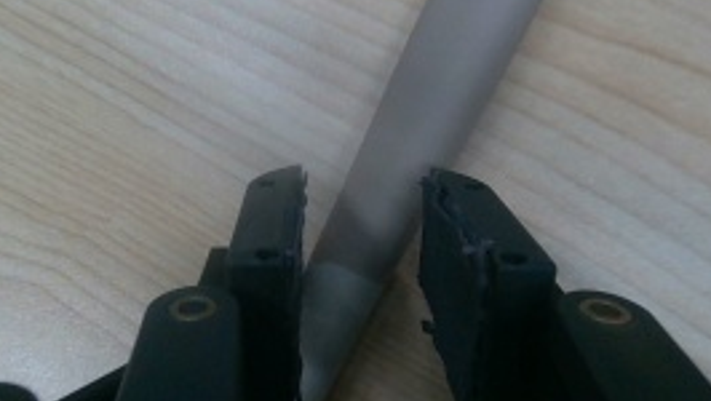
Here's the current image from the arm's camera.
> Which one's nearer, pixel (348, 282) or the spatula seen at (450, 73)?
Pixel (348, 282).
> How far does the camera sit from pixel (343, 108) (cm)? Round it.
About 13 centimeters.
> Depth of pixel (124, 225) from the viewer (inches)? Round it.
About 5 inches.
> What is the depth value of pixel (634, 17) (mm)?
About 144 millimeters.
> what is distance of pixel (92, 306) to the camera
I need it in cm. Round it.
About 12 centimeters.
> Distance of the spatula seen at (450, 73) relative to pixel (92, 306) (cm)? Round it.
About 9 centimeters.
